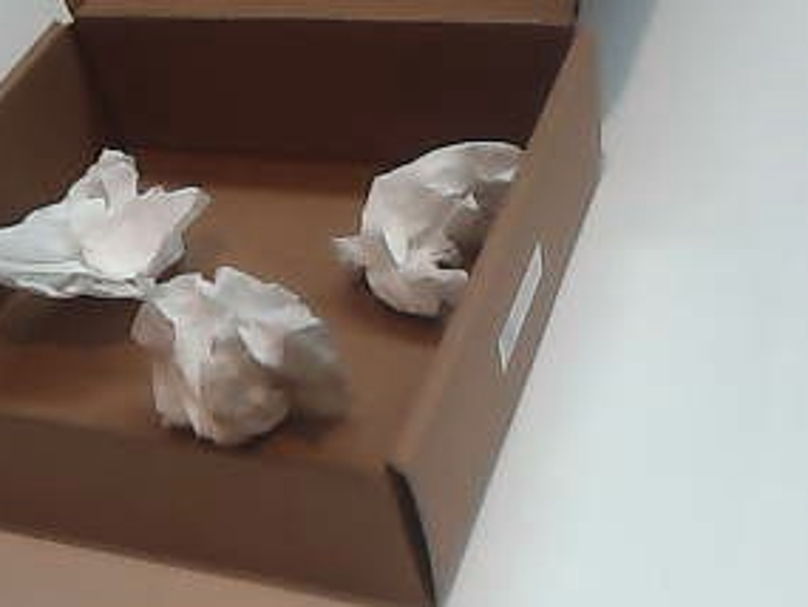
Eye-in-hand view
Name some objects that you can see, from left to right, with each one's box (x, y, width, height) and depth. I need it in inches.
crumpled white paper: [133, 267, 216, 178], 14.2 in
crumpled white paper: [335, 142, 187, 176], 15.9 in

